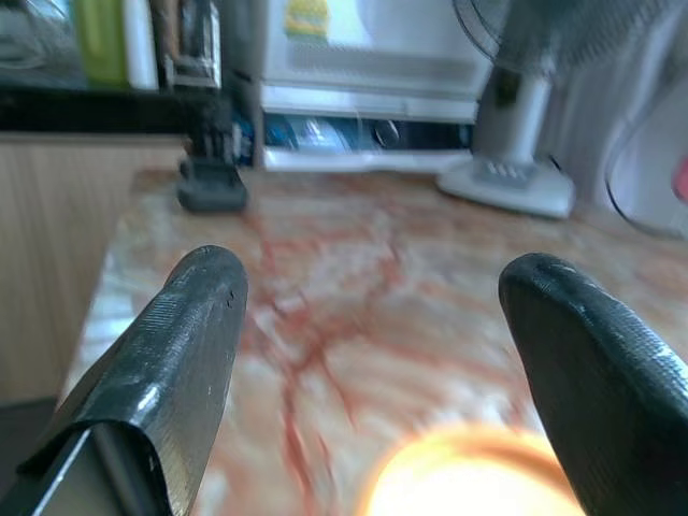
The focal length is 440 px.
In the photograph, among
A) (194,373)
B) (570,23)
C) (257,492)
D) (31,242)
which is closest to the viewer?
(194,373)

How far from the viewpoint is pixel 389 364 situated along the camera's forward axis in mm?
325

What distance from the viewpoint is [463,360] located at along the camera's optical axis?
34.1cm

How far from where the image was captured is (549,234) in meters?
0.631

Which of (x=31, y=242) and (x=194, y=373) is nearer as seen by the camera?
(x=194, y=373)

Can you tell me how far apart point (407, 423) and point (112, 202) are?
815 mm

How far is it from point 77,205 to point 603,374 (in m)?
0.983

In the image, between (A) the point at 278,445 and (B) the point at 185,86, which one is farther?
(B) the point at 185,86

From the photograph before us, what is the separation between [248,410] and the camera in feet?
0.887

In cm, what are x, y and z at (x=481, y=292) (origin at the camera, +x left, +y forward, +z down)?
(-13.7, 44.4, 3.5)

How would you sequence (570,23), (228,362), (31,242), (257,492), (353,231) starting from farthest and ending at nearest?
(31,242) → (570,23) → (353,231) → (257,492) → (228,362)

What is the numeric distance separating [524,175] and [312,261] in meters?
0.446

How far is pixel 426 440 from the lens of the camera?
0.662 ft

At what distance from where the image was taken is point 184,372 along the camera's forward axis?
64mm

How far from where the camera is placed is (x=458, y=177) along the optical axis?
2.435ft

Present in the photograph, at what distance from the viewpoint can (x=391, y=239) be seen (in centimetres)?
54.7

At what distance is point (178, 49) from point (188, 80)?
0.058 m

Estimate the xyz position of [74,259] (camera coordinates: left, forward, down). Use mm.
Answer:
(561, 895, 3)

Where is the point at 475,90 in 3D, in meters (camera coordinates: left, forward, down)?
(-0.294, 0.984, -0.380)

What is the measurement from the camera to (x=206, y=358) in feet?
0.244

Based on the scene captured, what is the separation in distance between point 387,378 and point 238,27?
0.893m

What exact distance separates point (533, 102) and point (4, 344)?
3.787ft
